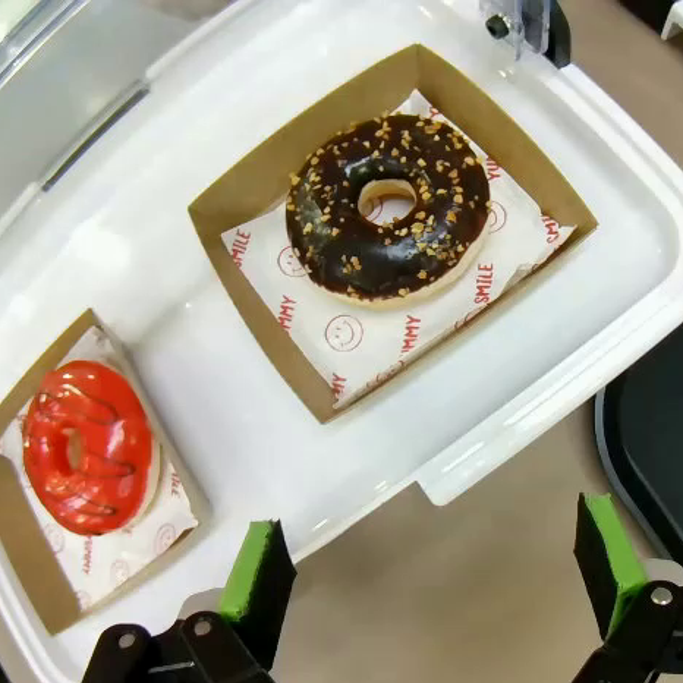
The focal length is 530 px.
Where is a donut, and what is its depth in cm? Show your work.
Pixel: (415, 157)
Endpoints: (291, 239), (486, 183)
Apparent span = √((486 − 291)² + (239 − 183)²) = 203 px
True span ≈ 8.8 cm
Distance from the camera = focal length × true span / apparent span = 530 × 8.8 / 203 = 23.0 cm
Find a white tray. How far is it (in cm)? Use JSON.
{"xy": [106, 242], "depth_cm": 28.0}
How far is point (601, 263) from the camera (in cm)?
22.8
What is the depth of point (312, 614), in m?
0.241
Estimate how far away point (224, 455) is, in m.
0.250
